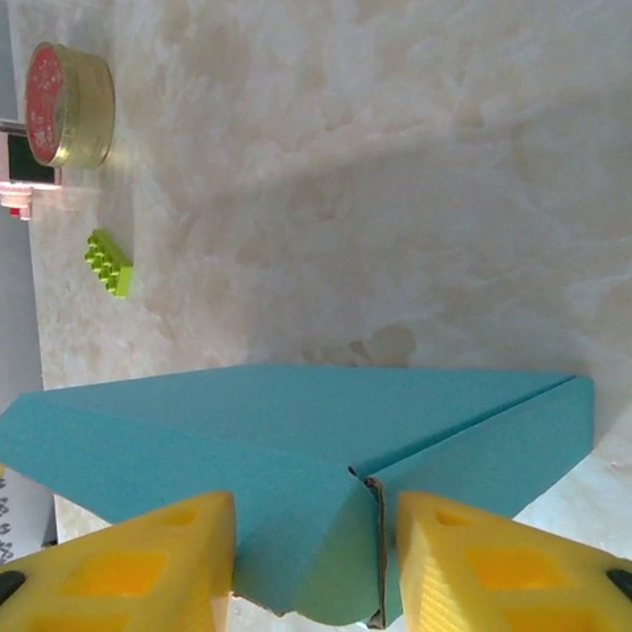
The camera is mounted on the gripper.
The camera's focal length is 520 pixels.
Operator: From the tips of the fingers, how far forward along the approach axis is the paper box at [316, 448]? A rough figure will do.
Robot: Estimated 23 mm.
